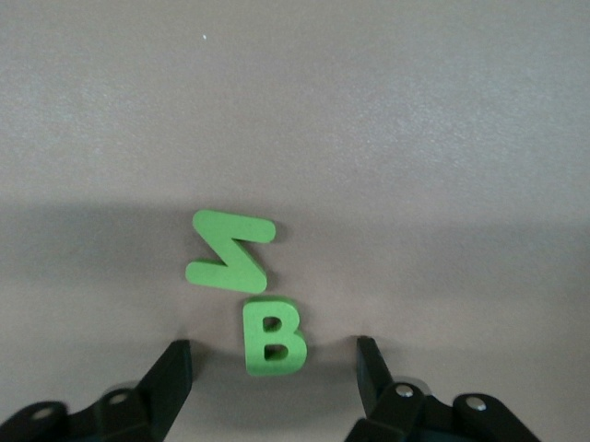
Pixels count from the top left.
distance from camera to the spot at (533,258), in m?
Around 0.150 m.
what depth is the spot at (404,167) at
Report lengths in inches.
It's 5.7 in away.
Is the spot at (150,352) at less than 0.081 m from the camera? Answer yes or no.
no
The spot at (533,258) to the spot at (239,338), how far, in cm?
Close to 12.9 cm.
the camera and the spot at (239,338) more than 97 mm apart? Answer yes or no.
yes
